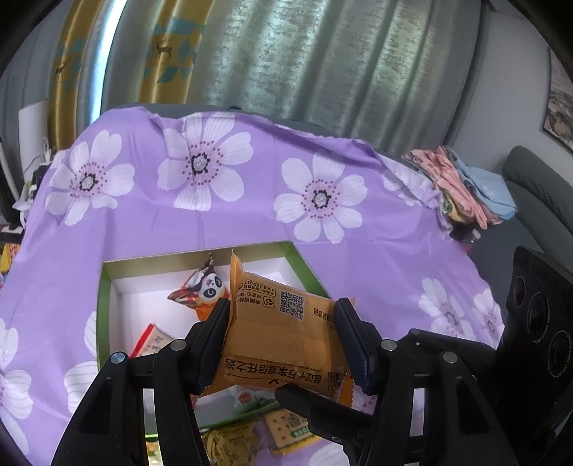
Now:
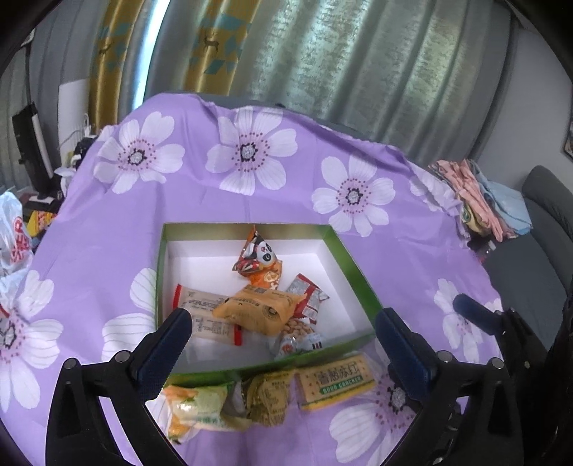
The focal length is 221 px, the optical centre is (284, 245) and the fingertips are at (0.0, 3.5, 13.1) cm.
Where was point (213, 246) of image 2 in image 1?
[164, 279]
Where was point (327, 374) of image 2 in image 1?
[297, 416]
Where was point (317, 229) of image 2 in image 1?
[278, 246]
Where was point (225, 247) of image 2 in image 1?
[177, 278]
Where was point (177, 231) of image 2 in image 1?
[118, 269]
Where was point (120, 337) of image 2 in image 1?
[80, 388]
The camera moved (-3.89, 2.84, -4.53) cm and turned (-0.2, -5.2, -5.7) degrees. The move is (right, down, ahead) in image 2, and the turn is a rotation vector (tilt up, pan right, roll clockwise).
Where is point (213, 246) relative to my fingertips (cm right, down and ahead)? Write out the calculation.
Match in image 1: (164, 279)
Lens distortion: too large to triangulate
Estimated depth ≈ 32.2 cm
Right of the camera ≈ -10.6 cm
Down from the camera ≈ 0.3 cm
Offset = (right, down, depth) - fingertips = (-10.6, 0.3, 32.2) - (0.0, 3.5, 13.1) = (-10.6, -3.2, 19.1) cm
Between the fingers? no
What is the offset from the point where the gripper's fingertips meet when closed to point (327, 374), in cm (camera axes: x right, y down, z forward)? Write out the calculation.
Match in image 1: (297, 416)
Lens distortion: too large to triangulate
Estimated depth ≈ 23.2 cm
Right of the camera ≈ 5.2 cm
Down from the camera ≈ 15.7 cm
Offset = (right, down, depth) - fingertips = (5.2, 15.7, 23.2) - (0.0, 3.5, 13.1) = (5.2, 12.2, 10.1) cm
Between the fingers? no
